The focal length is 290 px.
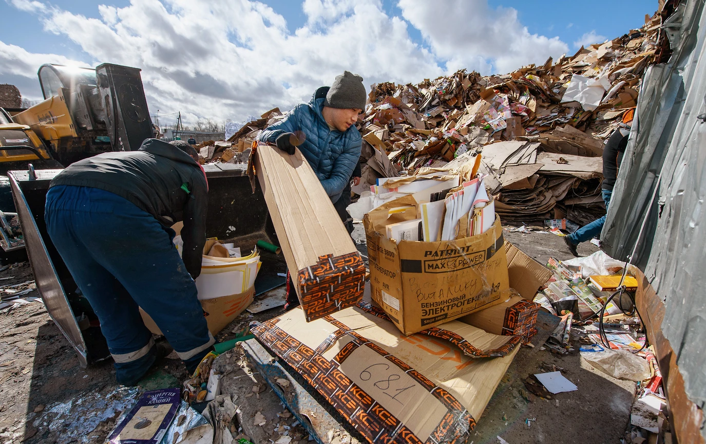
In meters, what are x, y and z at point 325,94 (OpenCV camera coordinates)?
(-0.21, -0.96, 2.17)

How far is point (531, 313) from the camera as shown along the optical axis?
5.14 feet

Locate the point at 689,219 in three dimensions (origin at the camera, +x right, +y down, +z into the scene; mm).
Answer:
(1417, -12, 1214)

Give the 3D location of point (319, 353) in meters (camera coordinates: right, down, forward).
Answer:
(-0.16, 0.62, 1.37)

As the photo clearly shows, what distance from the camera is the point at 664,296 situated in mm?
1506

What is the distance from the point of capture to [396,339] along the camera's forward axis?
4.64ft

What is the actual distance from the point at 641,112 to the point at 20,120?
27.3 ft

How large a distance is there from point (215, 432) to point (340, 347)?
0.71m

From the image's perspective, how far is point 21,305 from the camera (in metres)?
2.68

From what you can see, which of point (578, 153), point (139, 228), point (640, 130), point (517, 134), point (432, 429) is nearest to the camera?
point (432, 429)

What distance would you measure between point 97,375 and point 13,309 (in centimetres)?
163

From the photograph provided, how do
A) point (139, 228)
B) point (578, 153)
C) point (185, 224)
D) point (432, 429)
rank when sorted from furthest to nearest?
point (578, 153)
point (185, 224)
point (139, 228)
point (432, 429)

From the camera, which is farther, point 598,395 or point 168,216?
point 168,216

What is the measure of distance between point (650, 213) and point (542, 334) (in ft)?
3.75

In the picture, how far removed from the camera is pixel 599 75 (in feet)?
23.9

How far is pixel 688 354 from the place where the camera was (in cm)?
102

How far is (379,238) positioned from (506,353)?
804 millimetres

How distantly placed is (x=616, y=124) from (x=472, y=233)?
658cm

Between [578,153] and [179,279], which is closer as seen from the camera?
[179,279]

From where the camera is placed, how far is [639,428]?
4.33 ft

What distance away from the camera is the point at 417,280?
1.28 metres

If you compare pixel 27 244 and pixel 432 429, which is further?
pixel 27 244

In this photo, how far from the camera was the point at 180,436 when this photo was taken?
1.31 meters
